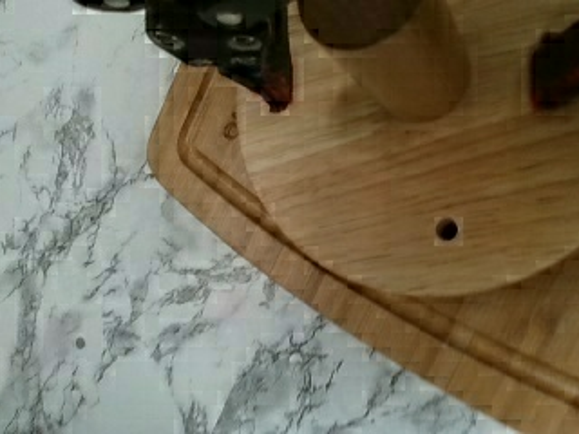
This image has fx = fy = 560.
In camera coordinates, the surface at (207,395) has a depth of 26.0 cm.
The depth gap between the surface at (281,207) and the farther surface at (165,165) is 5.6 cm.
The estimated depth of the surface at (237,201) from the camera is 23.8 cm.
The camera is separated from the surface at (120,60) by 30.1 cm.
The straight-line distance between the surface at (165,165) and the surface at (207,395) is 10.7 cm.
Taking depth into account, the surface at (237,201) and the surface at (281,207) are 4.3 cm apart.
